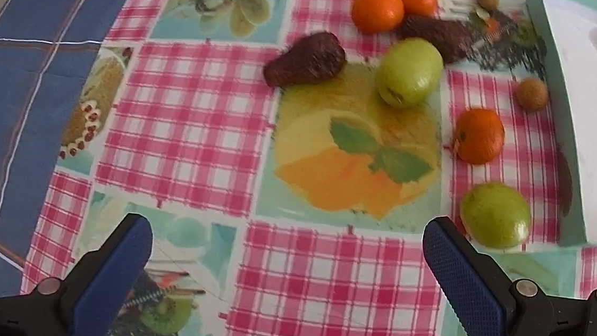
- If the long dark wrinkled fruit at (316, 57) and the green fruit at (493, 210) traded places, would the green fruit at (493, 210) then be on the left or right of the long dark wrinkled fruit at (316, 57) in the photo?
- Left.
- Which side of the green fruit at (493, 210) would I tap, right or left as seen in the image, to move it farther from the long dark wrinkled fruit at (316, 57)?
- Left.
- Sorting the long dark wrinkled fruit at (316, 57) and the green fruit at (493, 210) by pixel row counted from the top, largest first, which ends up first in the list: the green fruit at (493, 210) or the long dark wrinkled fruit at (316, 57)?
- The green fruit.
